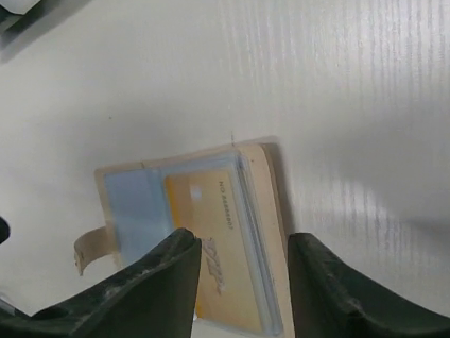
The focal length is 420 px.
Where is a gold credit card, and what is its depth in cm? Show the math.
Location: (202, 198)
Edge pixels: (195, 172), (233, 326)
Span in the image = √((233 − 195)² + (326 − 172)²) = 159 px
Physical span ≈ 8.6 cm
Distance from the camera = focal length × physical span / span in the image = 420 × 8.6 / 159 = 22.7 cm
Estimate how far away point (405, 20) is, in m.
0.144
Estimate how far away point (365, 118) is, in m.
0.161
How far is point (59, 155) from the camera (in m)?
0.329
